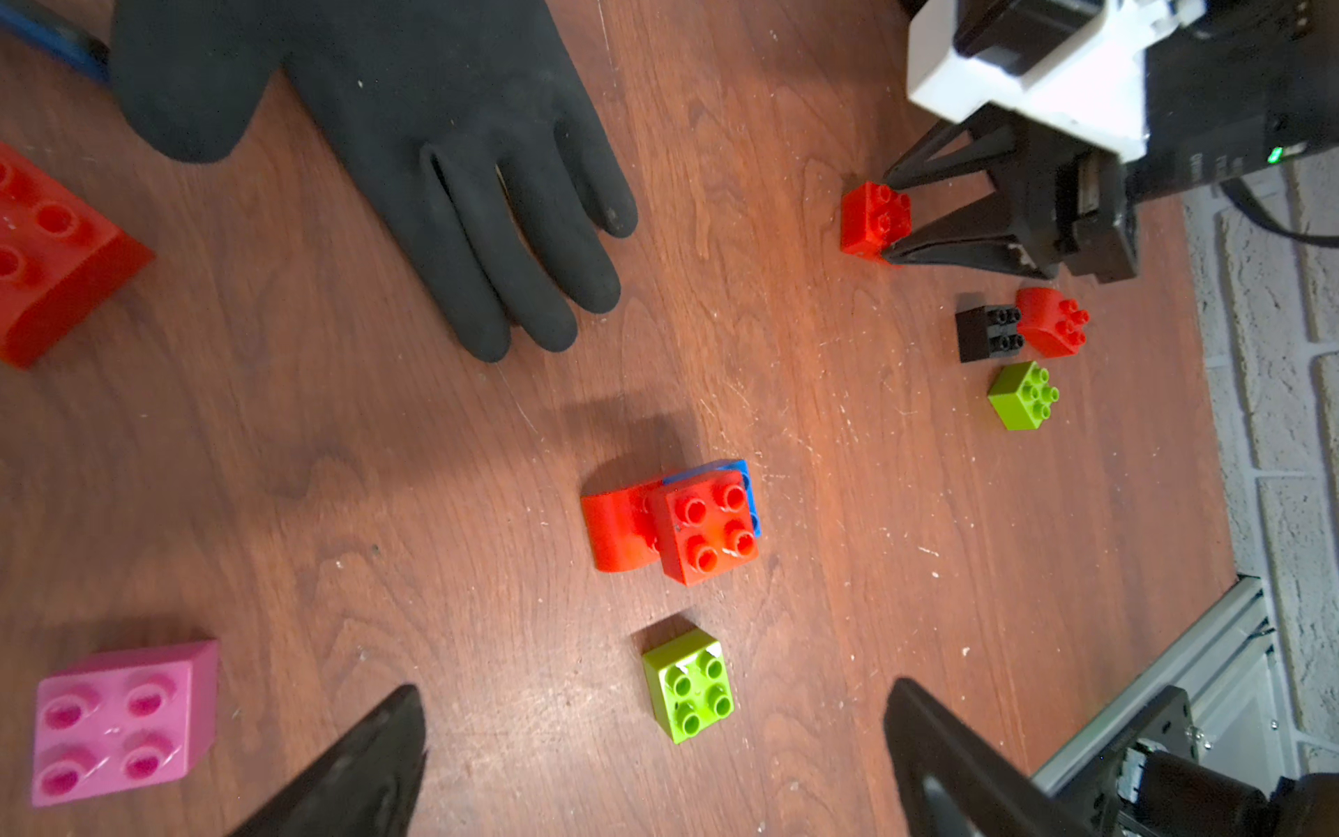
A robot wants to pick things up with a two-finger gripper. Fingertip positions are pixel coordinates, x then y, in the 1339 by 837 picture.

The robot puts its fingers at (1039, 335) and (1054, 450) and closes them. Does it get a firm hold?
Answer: No

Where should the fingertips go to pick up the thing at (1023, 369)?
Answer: [[1011, 335], [1022, 456]]

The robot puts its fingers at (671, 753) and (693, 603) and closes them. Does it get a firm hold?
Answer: Yes

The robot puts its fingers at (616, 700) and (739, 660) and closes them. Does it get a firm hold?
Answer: Yes

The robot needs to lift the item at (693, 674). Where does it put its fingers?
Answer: [[629, 705], [731, 653]]

